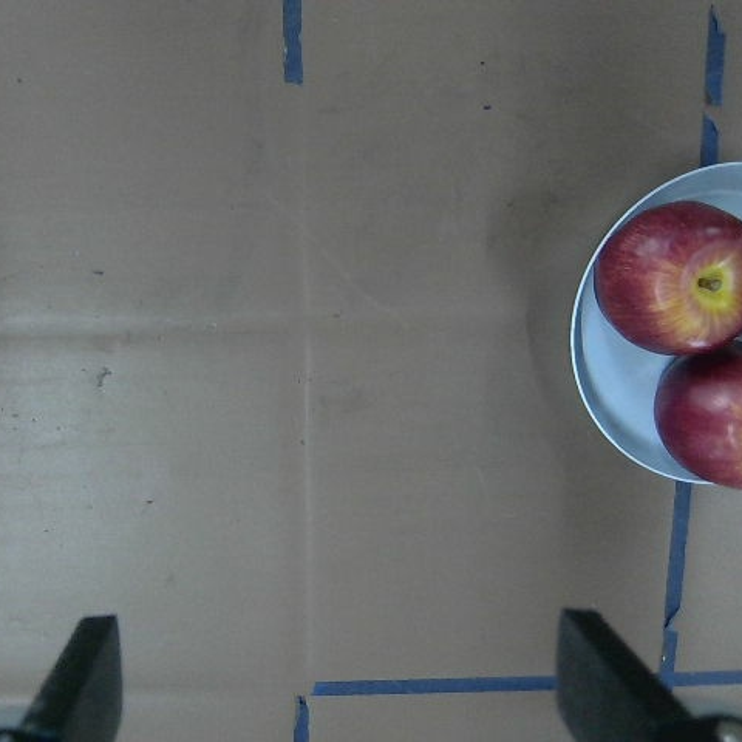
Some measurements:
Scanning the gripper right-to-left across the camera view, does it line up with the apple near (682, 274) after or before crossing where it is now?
Before
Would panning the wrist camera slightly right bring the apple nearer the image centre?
Yes
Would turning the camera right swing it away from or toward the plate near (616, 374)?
Toward
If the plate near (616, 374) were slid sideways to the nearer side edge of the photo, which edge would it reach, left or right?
Right
